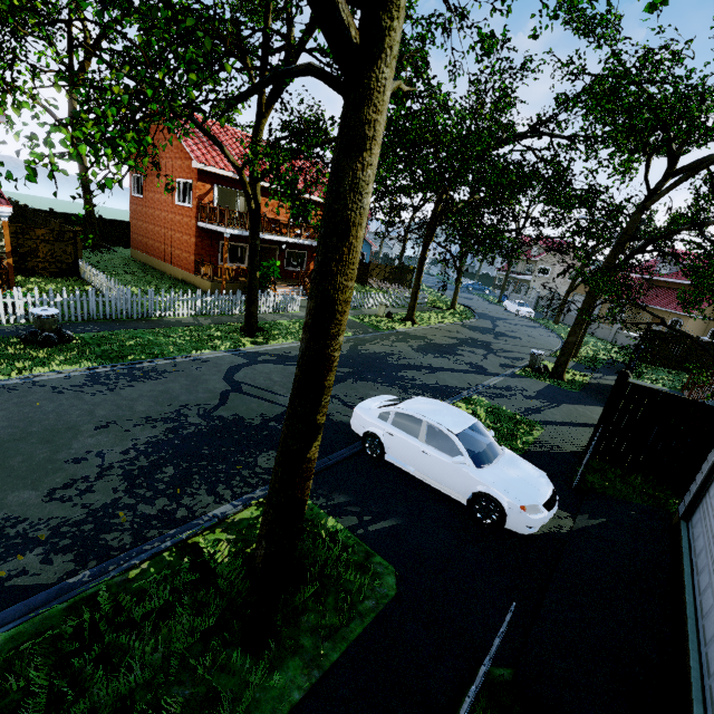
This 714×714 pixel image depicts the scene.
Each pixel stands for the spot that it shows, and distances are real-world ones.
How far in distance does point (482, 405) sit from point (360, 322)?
34.5 feet

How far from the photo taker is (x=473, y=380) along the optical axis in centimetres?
1518

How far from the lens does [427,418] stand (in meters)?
7.55

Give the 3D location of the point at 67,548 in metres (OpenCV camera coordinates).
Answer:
(-4.08, 2.70, 5.04)

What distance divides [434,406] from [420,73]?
7616mm

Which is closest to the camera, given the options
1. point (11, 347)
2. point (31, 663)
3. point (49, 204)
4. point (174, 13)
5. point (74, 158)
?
point (31, 663)

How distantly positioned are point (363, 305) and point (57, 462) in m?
20.4

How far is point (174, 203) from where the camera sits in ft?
70.3

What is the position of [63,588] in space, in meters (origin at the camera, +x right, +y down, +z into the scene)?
(-3.74, 2.95, 4.55)

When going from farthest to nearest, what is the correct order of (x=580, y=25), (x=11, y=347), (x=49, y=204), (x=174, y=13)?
(x=49, y=204) → (x=580, y=25) → (x=11, y=347) → (x=174, y=13)

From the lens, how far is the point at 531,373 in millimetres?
17500

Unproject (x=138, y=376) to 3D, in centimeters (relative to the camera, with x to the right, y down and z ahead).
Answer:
(-621, 56, 1017)

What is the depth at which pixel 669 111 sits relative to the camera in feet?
38.1

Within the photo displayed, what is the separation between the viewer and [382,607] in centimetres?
492

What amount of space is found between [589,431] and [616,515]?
5.43m

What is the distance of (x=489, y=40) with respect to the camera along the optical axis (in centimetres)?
1052

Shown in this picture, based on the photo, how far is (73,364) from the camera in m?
10.1

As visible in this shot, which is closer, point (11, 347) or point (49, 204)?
point (11, 347)

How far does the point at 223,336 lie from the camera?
1432cm

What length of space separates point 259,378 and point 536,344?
20992 mm

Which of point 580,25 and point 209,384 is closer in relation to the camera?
point 209,384

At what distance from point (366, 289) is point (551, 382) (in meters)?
19.9

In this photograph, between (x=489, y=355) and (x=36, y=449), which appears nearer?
(x=36, y=449)
